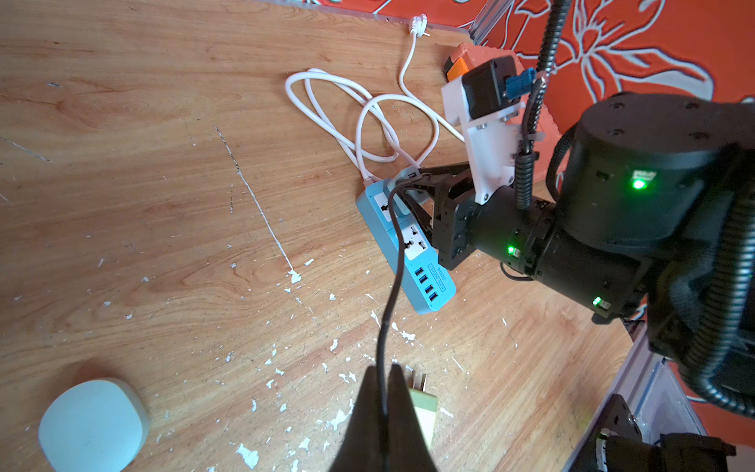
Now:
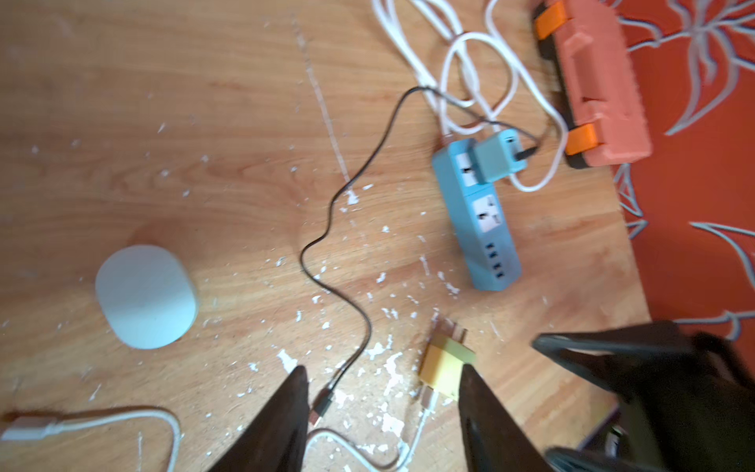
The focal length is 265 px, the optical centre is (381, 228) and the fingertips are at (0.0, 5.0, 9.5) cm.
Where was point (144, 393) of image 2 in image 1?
out of view
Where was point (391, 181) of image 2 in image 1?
[331, 250]
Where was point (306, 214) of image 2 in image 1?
[250, 304]
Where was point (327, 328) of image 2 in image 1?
[285, 410]
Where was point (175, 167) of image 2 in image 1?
[117, 294]
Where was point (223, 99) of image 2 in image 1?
[158, 220]
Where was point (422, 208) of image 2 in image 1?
[365, 267]
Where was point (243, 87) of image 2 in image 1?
[177, 204]
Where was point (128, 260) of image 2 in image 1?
[72, 400]
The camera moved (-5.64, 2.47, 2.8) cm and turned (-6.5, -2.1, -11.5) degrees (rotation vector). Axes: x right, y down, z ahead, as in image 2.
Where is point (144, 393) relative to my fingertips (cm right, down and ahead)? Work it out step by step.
Same point in image 1: out of view, so can't triangulate
Estimated depth ~ 16.7 cm
Right of the camera ~ -15.0 cm
Down from the camera ~ 9.8 cm
Offset = (right, down, depth) - fingertips = (-15.0, 9.8, 16.7) - (0.0, 5.0, 9.5) = (-15.0, 4.8, 7.2) cm
Would the fingertips close on that exact spot? no
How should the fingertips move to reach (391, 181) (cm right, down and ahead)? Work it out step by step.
Same point in image 1: (331, 250)
Lens distortion: small
Without the rotation = (331, 250) rotated by (6.5, 2.1, 11.5) degrees = (341, 211)
Shift in x = 341 - 391 = -50 px
Pixels from centre = 341 - 381 = -40 px
Depth = (focal length * move right - pixels from centre * move ahead) / shift = (265 * (-5.64) - (-40) * 2.8) / (-50) = (-1494.6 - (-112)) / (-50) = -1382.6 / (-50) = 27.7 cm
Right of the camera ~ 1.0 cm
Down from the camera ~ -4.6 cm
Offset = (right, down, depth) - fingertips = (1.0, -4.6, 27.7) - (0.0, 5.0, 9.5) = (1.0, -9.6, 18.2) cm
Would the fingertips close on that exact spot? no
